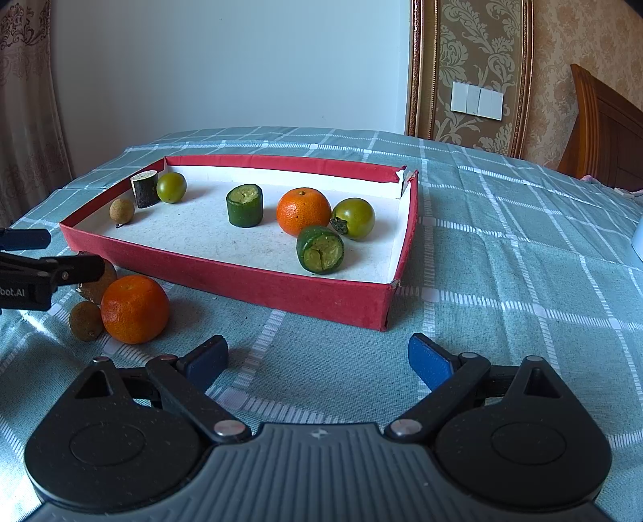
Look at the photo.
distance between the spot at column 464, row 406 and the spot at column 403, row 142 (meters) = 0.530
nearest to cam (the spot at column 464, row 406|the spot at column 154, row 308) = spot at column 464, row 406
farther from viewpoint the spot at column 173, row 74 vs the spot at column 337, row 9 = spot at column 173, row 74
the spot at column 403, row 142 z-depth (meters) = 0.509
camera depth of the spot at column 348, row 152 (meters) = 0.444
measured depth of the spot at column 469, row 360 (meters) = 0.085
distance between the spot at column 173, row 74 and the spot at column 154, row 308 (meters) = 0.893
